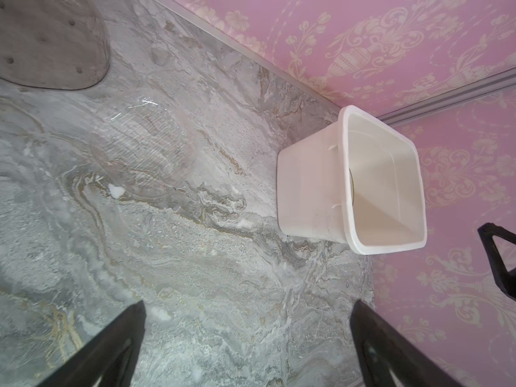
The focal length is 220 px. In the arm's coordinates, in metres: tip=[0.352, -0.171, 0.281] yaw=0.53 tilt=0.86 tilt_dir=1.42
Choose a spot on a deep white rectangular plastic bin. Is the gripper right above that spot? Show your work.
Deep white rectangular plastic bin: at (308, 191)
Going straight down, the gripper lands at: (132, 256)
Gap right in the picture ≈ 0.269 m
Gap up in the picture ≈ 0.097 m
Picture right, in the arm's axes = (cos(yaw), sin(yaw)) = (cos(0.53), sin(0.53)) = (0.863, 0.506)
Picture up, in the arm's axes = (-sin(yaw), cos(yaw)) = (-0.506, 0.863)
Move = gap right · picture right + gap up · picture up = 0.269 · (0.863, 0.506) + 0.097 · (-0.506, 0.863) = (0.183, 0.220) m
Goal = tip + move = (0.352, -0.171) + (0.183, 0.220) = (0.535, 0.049) m
Length of the move = √(0.183² + 0.220²) = 0.286 m
Lined up (within 0.02 m)? 0.286 ≥ 0.02, so no
